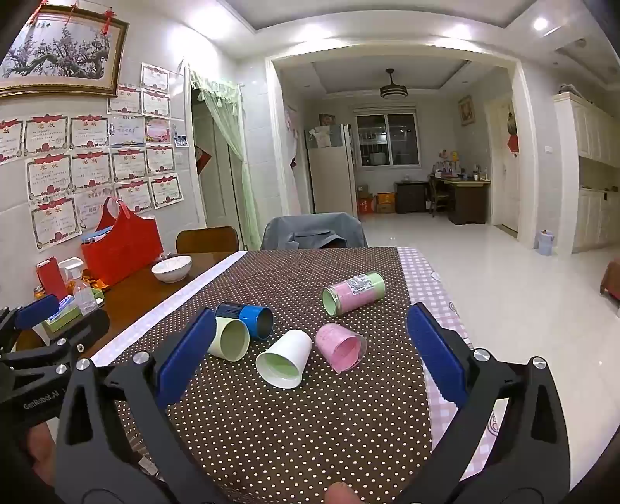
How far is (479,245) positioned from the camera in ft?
8.105

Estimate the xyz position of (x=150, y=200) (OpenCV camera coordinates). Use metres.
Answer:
(-0.983, -0.237, 1.212)

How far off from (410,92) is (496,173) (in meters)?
2.401

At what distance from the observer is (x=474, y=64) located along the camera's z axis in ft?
6.969

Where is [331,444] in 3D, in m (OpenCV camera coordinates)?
(0.024, 0.248, 0.210)

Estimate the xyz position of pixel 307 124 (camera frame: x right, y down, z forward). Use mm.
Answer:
(-64, -2065, 3953)

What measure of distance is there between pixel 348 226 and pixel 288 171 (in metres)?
1.804

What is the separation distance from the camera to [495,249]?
2282 millimetres

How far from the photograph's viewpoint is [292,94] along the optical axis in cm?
315.6

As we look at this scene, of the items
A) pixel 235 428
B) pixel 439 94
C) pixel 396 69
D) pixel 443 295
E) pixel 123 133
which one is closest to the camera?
pixel 235 428

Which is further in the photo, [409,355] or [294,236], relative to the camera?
[294,236]

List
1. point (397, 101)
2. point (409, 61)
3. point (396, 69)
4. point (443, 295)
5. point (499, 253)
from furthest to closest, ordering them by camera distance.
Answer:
point (397, 101) > point (396, 69) > point (409, 61) > point (499, 253) > point (443, 295)

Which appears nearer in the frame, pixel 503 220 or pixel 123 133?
pixel 123 133

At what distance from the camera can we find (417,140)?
14.413 feet

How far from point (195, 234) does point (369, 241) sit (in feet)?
8.014

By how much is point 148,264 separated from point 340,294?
97.3 centimetres

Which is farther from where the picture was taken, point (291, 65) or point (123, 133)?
point (291, 65)

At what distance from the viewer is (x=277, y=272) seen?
741 millimetres

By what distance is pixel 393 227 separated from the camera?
363.8 cm

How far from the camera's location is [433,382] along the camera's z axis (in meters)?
0.272

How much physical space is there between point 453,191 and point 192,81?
3866 millimetres

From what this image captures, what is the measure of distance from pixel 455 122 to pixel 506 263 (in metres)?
3.434

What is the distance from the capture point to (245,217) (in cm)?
261.9
